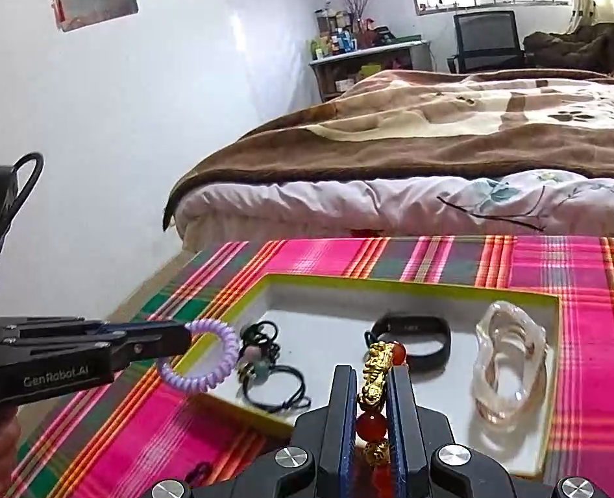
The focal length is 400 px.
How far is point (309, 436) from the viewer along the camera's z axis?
86mm

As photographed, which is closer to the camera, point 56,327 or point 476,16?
point 56,327

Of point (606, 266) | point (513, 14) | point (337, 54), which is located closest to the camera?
point (606, 266)

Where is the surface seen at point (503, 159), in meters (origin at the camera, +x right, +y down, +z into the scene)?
(0.376, -0.182, 0.696)

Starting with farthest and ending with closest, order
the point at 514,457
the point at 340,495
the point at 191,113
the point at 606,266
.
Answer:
the point at 191,113 > the point at 606,266 > the point at 514,457 > the point at 340,495

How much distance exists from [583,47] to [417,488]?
258.8 cm

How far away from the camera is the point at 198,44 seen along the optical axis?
1.743 m

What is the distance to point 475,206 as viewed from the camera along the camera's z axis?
0.624 m

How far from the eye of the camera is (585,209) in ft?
1.697

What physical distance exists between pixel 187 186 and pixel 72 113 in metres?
0.744

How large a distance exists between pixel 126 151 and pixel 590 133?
62.64 inches

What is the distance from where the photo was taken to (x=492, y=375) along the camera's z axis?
0.730 ft

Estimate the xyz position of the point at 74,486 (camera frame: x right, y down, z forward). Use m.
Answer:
(-0.211, 0.195, 0.257)

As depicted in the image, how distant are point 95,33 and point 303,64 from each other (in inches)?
60.46

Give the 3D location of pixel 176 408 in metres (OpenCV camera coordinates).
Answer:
(-0.117, 0.135, 0.316)

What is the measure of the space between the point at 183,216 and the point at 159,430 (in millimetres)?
748

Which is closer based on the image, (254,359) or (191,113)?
(254,359)

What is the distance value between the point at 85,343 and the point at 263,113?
86.60 inches

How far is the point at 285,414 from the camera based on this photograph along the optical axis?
275 mm

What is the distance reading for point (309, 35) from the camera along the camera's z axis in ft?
8.390

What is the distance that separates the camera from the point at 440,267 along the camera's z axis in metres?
0.384

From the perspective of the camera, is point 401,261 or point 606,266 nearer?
point 606,266

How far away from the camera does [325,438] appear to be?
0.083 meters
